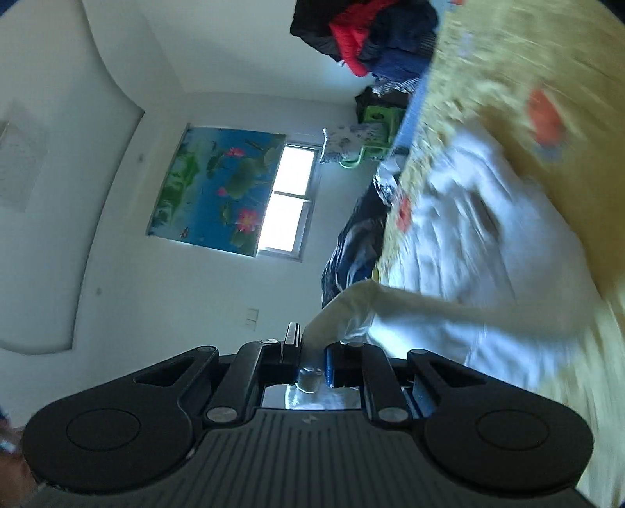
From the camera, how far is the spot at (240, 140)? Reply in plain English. The spot at (240, 140) sits 2.67m from the camera.
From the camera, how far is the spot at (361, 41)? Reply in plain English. The spot at (361, 41) sits 1.17m from the camera.
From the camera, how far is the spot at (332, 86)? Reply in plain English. The spot at (332, 86) sits 2.44m from the camera.
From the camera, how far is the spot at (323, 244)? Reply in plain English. The spot at (323, 244) sits 2.48m from the camera.
